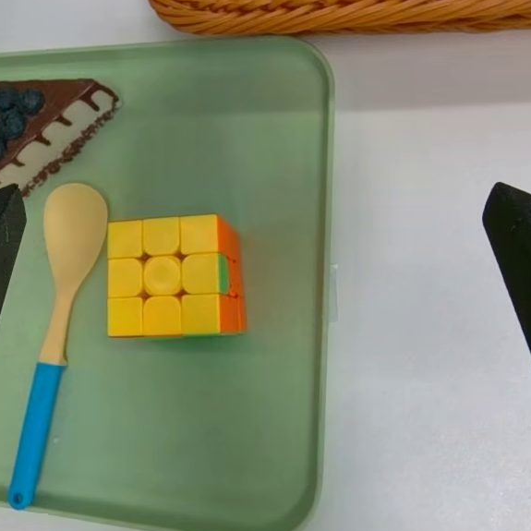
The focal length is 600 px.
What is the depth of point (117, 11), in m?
0.380
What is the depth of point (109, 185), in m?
0.356
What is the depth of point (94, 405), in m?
0.334
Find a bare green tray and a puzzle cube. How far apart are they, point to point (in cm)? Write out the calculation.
Bare green tray: at (185, 440), depth ≈ 31.8 cm
Puzzle cube: at (173, 265), depth ≈ 28.0 cm
Gap across the image ≈ 9.6 cm
Depth gap = 31.8 - 28.0 = 3.8 cm
Straight-line distance = √(gap across the image² + depth gap²) = √(9.6² + 3.8²) = 10.3 cm
